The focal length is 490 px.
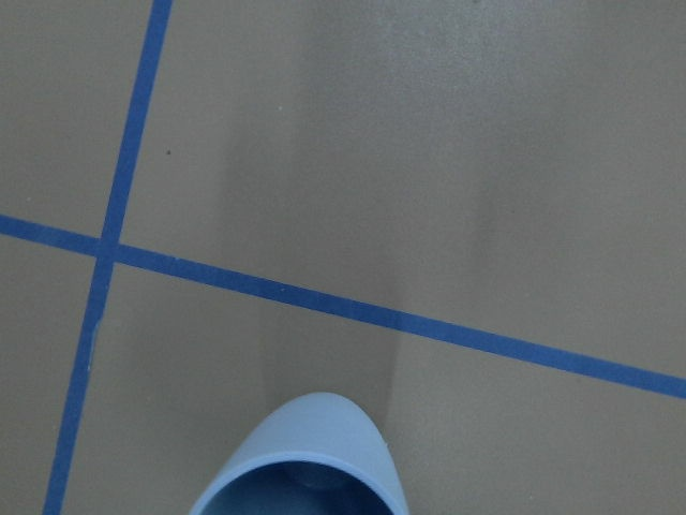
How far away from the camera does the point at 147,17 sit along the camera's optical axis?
25.1 cm

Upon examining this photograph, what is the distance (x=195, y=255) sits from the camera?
0.257 meters

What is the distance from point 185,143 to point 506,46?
168 mm

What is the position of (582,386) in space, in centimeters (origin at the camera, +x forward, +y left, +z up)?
(25.3, -12.3, -6.7)

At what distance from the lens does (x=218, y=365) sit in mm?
260

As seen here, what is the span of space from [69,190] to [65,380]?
0.101 m

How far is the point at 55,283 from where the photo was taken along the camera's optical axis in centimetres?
26.0

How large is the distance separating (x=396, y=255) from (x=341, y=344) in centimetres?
5.4

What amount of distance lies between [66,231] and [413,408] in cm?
20.3

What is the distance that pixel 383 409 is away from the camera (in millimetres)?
258

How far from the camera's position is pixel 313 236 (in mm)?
254

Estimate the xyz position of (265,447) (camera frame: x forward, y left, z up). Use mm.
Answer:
(183, 29, -71)

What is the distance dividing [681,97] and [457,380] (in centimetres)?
17.9

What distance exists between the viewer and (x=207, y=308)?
0.258 metres

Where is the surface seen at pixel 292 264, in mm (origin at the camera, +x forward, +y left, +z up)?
(255, 26, -5)

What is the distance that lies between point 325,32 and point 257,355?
0.168m

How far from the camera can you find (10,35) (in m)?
0.255

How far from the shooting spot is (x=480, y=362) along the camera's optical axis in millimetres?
254
